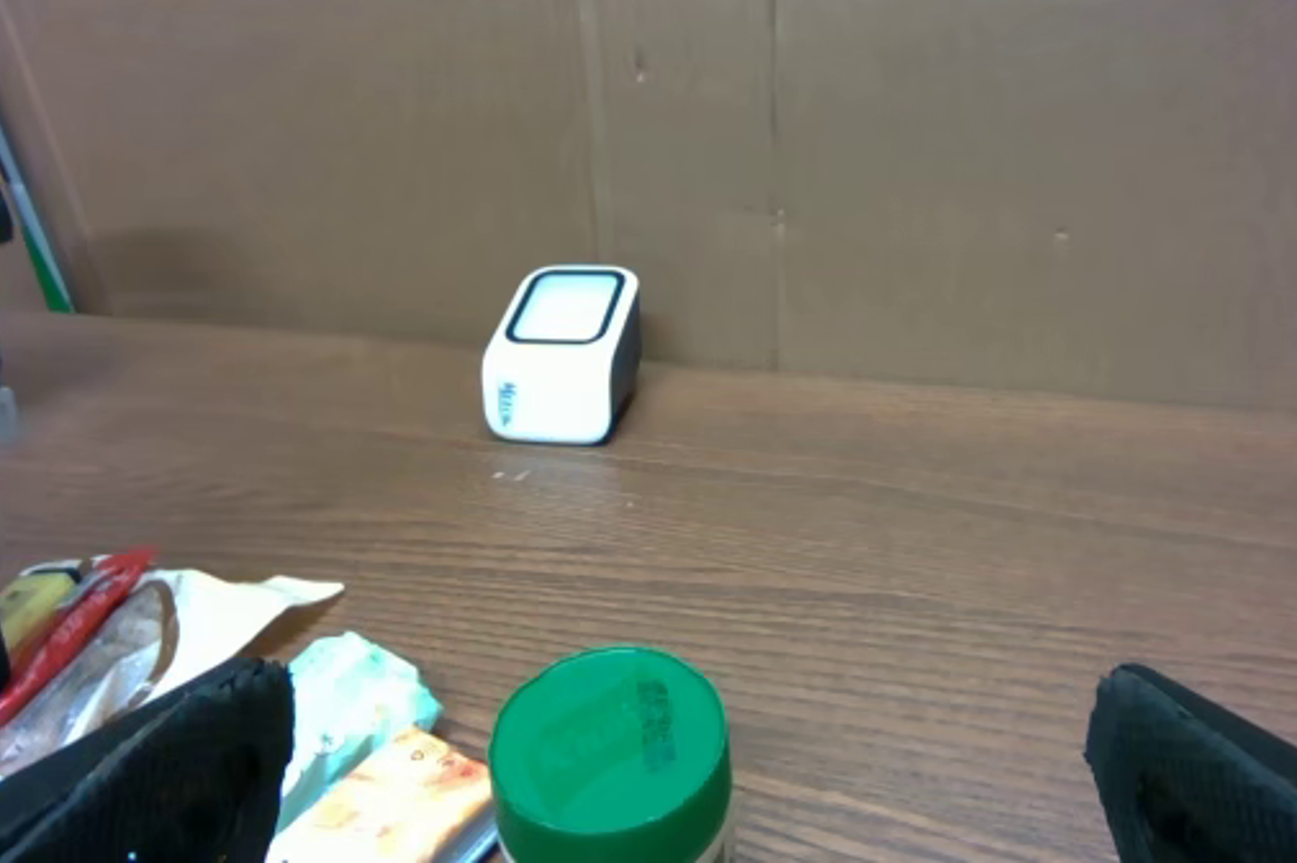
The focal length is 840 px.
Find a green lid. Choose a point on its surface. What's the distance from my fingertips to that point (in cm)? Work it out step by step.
Where the fingertips would meet: pixel (694, 703), depth ≈ 9.5 cm
Green lid: pixel (609, 758), depth ≈ 22.1 cm
Forward = object depth − fingertip depth = 22.1 − 9.5 = 12.6 cm
Right of the fingertips ≈ -2.3 cm
Down from the fingertips ≈ 6.1 cm
Straight-line distance = √(forward² + right² + down²) = √(12.6² + (-2.3)² + 6.1²) = 14.2 cm
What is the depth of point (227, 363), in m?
0.742
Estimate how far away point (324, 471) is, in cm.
54.4
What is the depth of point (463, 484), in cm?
52.0
